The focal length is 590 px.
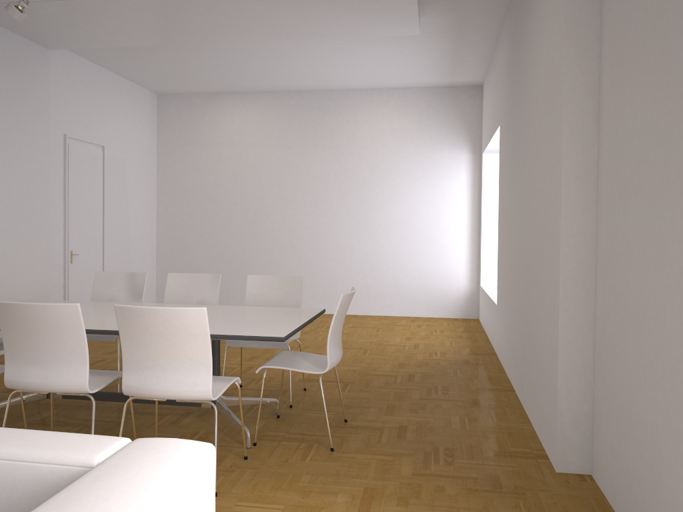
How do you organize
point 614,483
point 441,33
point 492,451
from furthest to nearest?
point 441,33
point 492,451
point 614,483

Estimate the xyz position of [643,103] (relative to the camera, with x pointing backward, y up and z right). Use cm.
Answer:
(-245, 58, 126)

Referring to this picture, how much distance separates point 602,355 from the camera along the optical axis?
3003 millimetres

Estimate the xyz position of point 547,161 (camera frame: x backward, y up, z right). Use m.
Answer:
(-3.58, 0.50, 1.25)

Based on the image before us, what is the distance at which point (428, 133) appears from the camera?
353 inches

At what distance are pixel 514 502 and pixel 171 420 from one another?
7.57 feet

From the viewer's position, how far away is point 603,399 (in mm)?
2969

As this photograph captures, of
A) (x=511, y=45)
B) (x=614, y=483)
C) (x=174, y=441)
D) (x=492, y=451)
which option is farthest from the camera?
(x=511, y=45)

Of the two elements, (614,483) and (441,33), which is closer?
(614,483)

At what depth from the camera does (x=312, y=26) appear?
5.85m

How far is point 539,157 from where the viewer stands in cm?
388

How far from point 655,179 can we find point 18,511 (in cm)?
232

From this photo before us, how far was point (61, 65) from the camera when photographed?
7.19m

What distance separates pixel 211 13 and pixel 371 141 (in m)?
4.01

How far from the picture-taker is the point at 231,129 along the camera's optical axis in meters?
9.46

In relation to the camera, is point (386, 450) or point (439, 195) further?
point (439, 195)

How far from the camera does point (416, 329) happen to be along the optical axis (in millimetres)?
7925

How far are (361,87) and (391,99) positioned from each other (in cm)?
49

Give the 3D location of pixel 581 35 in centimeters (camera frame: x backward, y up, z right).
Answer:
(-315, 111, 128)

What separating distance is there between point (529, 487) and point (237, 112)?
7.70m

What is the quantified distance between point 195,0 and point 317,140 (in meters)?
4.16

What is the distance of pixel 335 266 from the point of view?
364 inches

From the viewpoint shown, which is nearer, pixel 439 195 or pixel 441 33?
pixel 441 33
